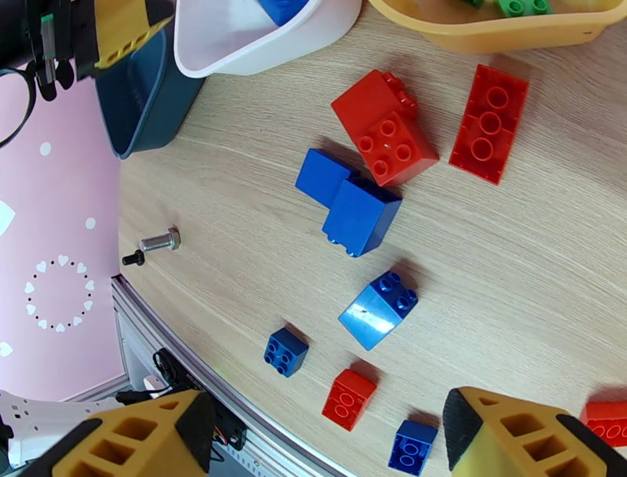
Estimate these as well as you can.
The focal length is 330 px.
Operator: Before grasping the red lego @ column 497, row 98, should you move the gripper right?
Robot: Yes.
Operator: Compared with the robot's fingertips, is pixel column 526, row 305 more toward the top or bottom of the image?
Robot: Top.
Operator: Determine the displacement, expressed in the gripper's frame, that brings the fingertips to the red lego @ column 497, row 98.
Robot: 3.7 in right, then 3.5 in up, then 4.5 in forward.
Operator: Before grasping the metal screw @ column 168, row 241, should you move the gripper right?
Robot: No.
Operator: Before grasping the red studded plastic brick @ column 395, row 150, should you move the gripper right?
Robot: Yes.
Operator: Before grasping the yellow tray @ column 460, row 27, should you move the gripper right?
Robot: Yes.
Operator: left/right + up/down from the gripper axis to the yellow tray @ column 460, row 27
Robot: 2.3 in right, then 4.8 in up.
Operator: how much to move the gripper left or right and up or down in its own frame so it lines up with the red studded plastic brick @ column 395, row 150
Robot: 1.4 in right, then 2.1 in up.
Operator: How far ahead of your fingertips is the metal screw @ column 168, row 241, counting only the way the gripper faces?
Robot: About 10.6 in.
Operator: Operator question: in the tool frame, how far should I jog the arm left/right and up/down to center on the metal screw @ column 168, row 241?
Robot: 7.4 in left, then 3.0 in down.
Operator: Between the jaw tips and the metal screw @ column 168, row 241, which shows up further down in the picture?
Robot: The jaw tips.
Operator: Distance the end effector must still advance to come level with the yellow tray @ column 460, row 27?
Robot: About 3.5 in.
